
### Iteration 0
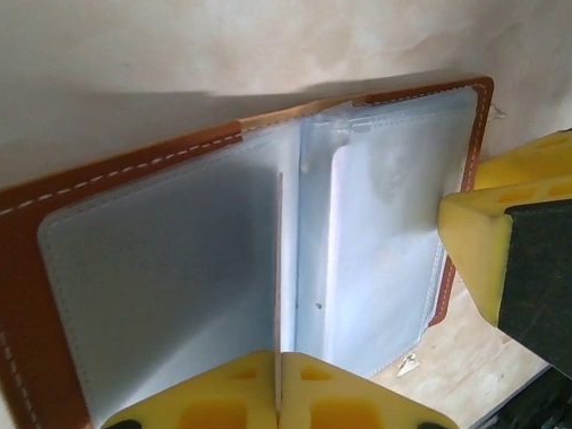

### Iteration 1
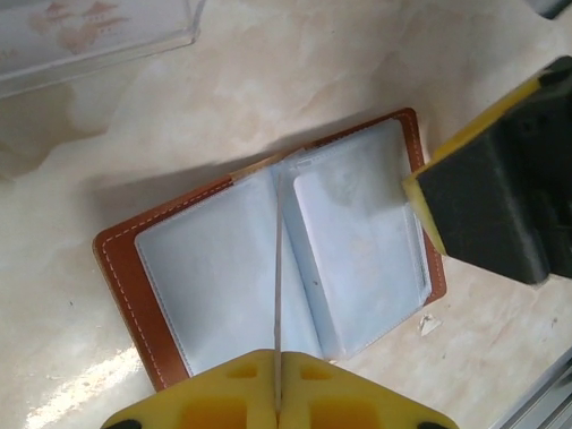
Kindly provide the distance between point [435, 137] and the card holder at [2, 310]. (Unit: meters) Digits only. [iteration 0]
0.120
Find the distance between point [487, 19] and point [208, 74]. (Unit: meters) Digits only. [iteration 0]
0.098
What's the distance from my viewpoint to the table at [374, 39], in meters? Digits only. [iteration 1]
0.202
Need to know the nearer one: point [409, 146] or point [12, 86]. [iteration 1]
point [12, 86]
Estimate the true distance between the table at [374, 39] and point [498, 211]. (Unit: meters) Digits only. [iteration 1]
0.098
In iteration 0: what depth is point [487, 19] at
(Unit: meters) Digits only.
0.141
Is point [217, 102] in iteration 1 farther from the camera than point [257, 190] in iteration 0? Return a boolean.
true
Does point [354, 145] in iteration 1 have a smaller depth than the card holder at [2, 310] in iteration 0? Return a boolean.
false
